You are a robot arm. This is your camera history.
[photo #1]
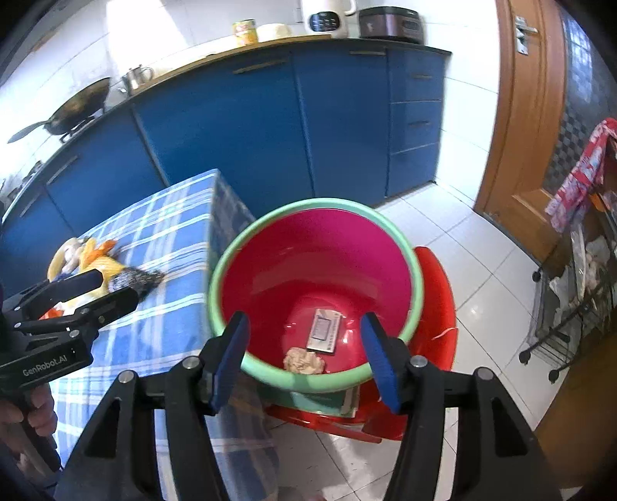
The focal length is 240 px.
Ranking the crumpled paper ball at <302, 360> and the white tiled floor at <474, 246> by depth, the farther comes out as the white tiled floor.
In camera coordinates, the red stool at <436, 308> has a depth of 26.1 cm.
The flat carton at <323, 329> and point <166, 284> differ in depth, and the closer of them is point <166, 284>.
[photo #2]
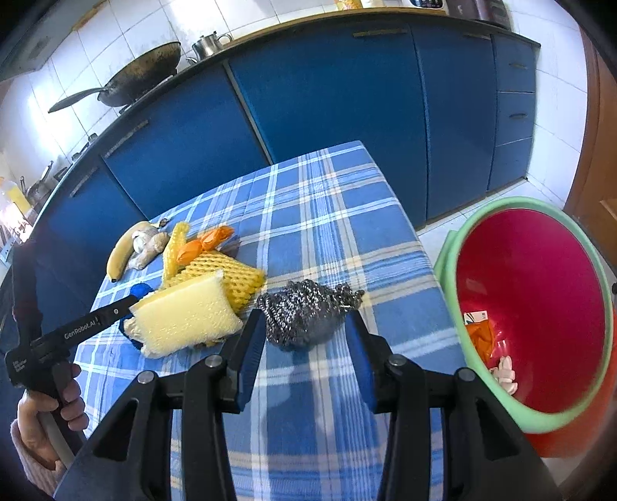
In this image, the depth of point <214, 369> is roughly 7.2 cm.
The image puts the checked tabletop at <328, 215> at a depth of 25.1 cm.
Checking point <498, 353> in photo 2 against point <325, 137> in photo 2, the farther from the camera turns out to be point <325, 137> in photo 2.
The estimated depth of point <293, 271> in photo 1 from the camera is 41.0 cm.
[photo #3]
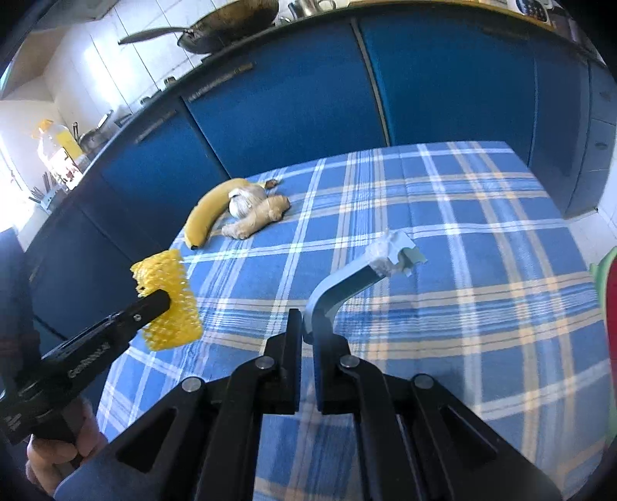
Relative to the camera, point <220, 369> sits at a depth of 17.9 cm.
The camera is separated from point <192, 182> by 53.3 cm.
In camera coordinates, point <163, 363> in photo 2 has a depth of 19.0 cm.
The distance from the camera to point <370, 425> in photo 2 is 11.5 cm.
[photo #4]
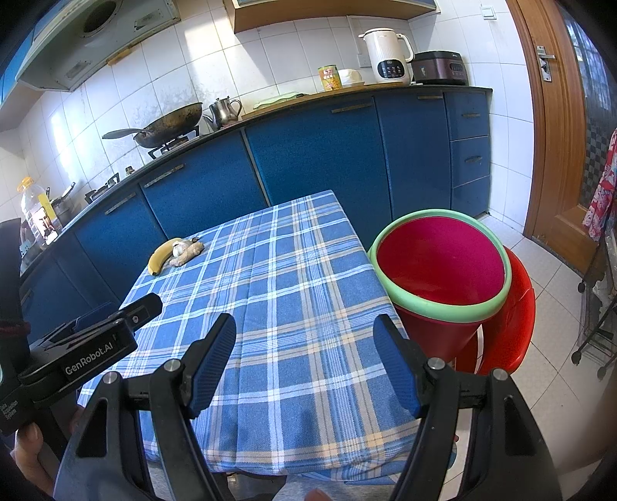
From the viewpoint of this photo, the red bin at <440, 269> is 46.4 cm away.
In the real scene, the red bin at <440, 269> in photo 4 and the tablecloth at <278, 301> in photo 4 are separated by 36.4 cm, point to point.
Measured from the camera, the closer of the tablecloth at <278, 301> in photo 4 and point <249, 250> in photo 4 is the tablecloth at <278, 301> in photo 4.
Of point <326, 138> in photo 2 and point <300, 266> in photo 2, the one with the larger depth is point <326, 138> in photo 2.
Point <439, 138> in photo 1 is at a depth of 98.1 cm.
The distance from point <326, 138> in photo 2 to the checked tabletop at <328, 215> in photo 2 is 37.9 cm.
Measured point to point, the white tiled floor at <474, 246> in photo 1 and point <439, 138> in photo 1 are 58.2 cm apart.
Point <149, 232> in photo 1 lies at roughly 33.9 cm from the camera.
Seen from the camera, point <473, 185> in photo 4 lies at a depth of 100.9 cm.
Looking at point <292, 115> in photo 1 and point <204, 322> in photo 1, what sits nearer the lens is point <204, 322> in photo 1.
